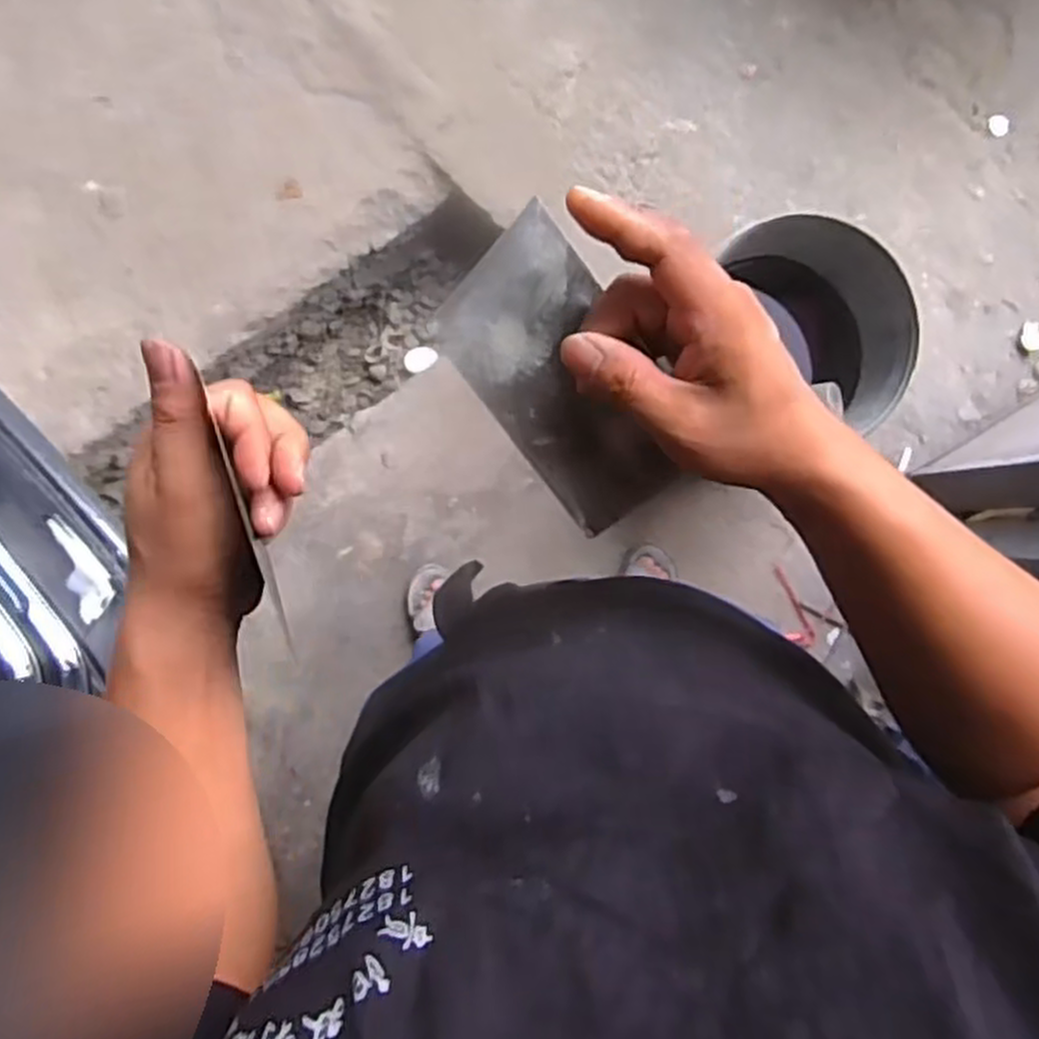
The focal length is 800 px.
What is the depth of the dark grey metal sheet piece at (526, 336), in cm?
35.9
